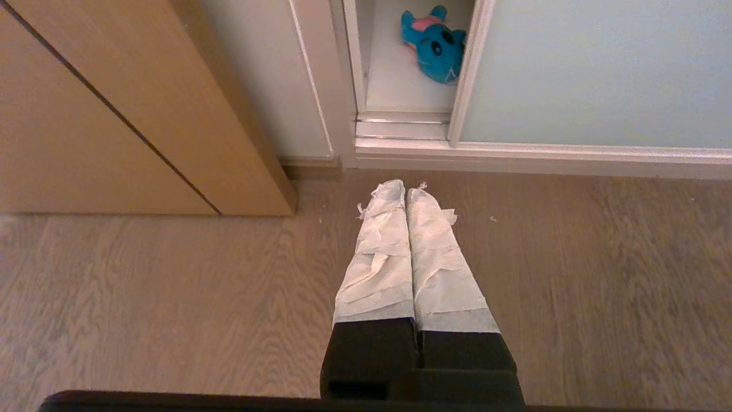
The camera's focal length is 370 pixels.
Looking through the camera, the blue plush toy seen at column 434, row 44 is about 77.0 cm away.
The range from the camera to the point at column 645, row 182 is 79.4 cm.
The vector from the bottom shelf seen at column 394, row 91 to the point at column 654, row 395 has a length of 75.2 cm.
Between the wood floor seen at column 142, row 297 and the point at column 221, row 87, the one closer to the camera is the point at column 221, row 87.
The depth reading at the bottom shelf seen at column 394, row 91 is 83.4 cm.
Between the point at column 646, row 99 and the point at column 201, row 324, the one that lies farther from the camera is the point at column 201, row 324.
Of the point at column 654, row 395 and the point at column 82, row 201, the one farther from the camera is the point at column 82, row 201.
